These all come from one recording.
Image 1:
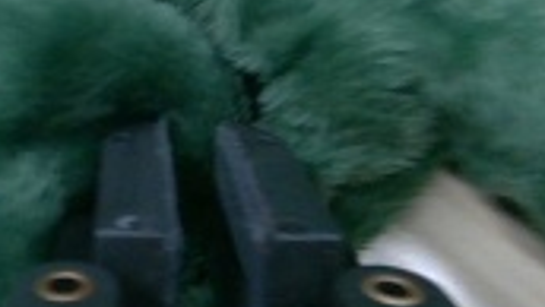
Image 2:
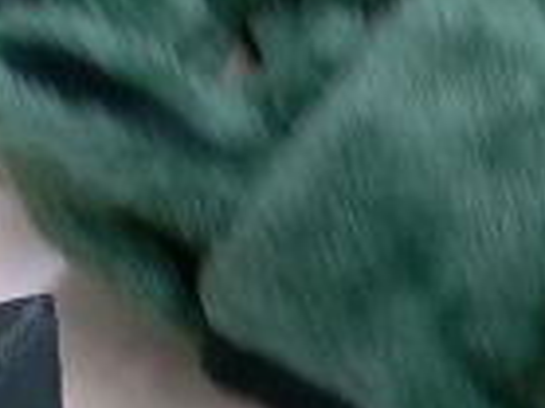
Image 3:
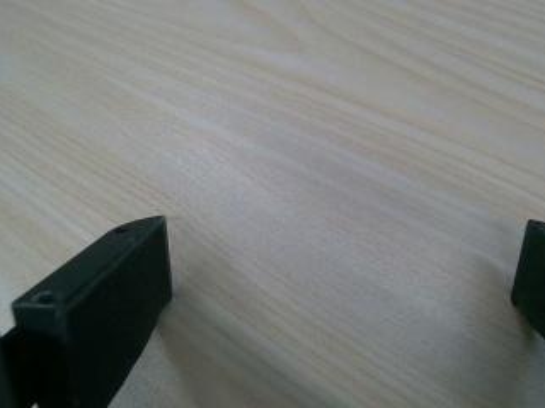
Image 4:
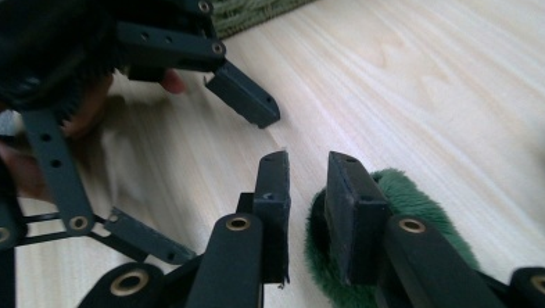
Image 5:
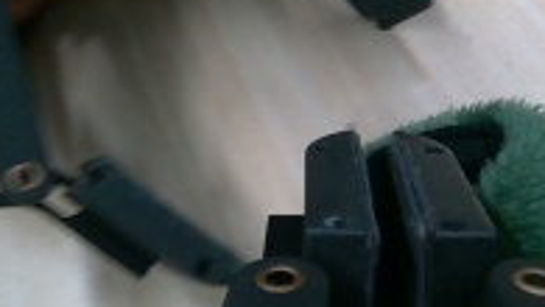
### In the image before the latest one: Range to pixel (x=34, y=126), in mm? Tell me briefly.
Looks like 114 millimetres.

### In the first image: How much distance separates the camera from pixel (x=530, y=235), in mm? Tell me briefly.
123 millimetres.

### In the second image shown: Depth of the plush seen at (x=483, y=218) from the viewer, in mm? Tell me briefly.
Somewhere near 118 millimetres.

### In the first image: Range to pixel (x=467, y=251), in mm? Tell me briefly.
Estimated at 126 millimetres.

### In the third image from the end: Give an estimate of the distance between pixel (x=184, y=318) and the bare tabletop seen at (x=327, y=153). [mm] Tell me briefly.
Roughly 65 millimetres in a straight line.

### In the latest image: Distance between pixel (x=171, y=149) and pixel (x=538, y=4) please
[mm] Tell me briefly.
roughly 109 millimetres

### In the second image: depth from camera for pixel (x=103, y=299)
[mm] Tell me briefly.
Depth: 159 millimetres.

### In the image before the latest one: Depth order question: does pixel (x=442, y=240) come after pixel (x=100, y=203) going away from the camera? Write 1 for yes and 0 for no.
0

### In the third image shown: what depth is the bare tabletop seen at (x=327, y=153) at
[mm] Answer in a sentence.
I'd estimate 120 millimetres.

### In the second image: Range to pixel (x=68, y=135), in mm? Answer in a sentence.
I'd estimate 118 millimetres.

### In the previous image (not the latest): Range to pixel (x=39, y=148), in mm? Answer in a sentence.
Pixel (x=39, y=148) sits about 113 millimetres away.

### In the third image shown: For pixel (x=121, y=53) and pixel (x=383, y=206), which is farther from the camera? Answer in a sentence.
Pixel (x=121, y=53), it's more distant.

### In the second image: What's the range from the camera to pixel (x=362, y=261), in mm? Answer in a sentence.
Its depth is about 115 millimetres.

